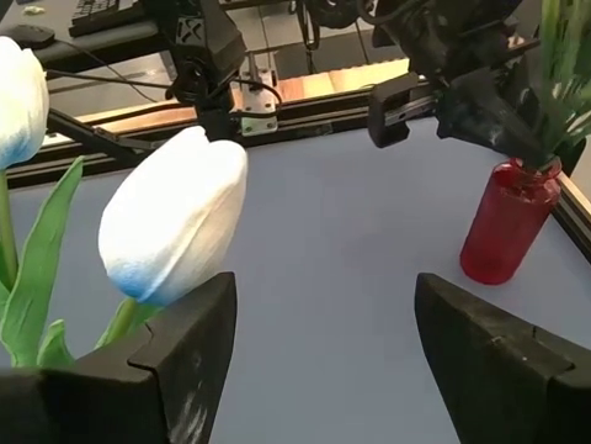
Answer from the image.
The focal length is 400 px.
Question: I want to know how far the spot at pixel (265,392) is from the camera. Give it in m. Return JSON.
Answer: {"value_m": 0.336}

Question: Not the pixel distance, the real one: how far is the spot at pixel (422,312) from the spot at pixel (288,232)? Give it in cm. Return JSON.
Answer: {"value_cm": 36.1}

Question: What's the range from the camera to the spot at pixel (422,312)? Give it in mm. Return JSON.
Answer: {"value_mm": 99}

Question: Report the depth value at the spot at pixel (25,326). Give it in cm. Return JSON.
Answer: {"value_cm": 15.6}

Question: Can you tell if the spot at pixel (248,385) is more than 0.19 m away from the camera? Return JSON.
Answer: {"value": true}

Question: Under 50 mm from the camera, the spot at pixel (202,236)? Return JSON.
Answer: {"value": false}

